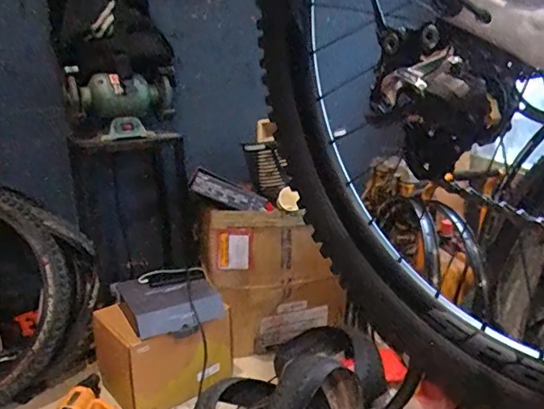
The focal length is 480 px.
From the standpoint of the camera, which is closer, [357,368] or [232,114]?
[357,368]

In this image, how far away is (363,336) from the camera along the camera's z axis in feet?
4.68

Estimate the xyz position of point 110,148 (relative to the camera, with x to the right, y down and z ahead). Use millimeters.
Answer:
(-493, -171, 1476)

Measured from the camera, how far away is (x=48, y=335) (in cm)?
134.6

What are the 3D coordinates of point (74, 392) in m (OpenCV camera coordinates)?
(-0.533, 0.507, 1.310)

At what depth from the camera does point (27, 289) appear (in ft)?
5.15

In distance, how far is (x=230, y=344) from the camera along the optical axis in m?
1.43

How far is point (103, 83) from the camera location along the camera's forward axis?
1.33m

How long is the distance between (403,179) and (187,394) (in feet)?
3.02

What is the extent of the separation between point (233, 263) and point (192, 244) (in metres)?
0.49

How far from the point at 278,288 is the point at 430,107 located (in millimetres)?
1224

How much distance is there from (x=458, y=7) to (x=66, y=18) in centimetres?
106.1

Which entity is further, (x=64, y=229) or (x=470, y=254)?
(x=64, y=229)

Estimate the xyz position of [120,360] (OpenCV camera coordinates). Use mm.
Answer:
(-452, 466, 1447)

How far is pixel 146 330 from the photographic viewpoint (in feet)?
4.24

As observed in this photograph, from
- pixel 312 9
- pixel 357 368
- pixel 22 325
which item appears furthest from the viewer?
pixel 22 325

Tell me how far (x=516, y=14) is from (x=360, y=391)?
3.728 ft

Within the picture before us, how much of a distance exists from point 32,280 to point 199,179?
0.68 m

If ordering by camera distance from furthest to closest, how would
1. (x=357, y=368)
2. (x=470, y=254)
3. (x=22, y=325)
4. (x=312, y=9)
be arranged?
(x=22, y=325)
(x=357, y=368)
(x=470, y=254)
(x=312, y=9)

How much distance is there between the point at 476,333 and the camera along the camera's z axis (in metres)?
0.43

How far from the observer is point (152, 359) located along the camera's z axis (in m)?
1.31

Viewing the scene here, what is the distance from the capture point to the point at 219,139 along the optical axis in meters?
1.61
